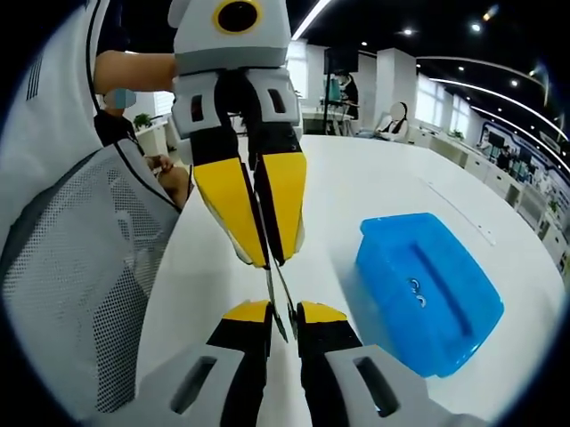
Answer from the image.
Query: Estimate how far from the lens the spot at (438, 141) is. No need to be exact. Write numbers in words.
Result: Two hundred eleven centimetres.
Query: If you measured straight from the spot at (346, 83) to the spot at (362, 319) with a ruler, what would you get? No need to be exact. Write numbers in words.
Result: Two hundred ninety-one centimetres.
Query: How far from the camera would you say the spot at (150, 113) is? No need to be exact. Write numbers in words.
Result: Three hundred fifteen centimetres.
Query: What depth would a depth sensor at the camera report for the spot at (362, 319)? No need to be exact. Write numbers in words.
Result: Fifteen centimetres.
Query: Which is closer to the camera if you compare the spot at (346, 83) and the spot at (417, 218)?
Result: The spot at (417, 218).
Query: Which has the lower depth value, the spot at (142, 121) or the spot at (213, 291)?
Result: The spot at (213, 291).
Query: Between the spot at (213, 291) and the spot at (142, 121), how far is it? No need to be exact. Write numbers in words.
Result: Three hundred ninety-nine centimetres.
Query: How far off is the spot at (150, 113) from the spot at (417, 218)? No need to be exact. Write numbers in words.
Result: Five hundred twenty centimetres.
